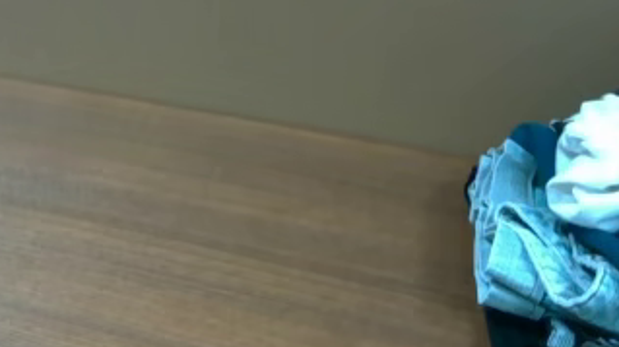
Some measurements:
### Am I right that the spot at x=218, y=165 is closer to the camera than the spot at x=130, y=328, or not? (yes/no)
No.

### ok so the spot at x=495, y=344 and the spot at x=206, y=97, which one is further away from the camera in this shot
spot at x=206, y=97

### Quick one: depth of the spot at x=515, y=33, in centimeters?
56.0

### Is the spot at x=604, y=45 less than 35 centimetres from the camera? (yes/no)
No.

### Looking at this photo, what's the depth of the spot at x=260, y=66, in centimeters?
62.1

### Determine the distance from the spot at x=206, y=97 to the spot at x=495, y=344. Measure in centimeters.
39.4

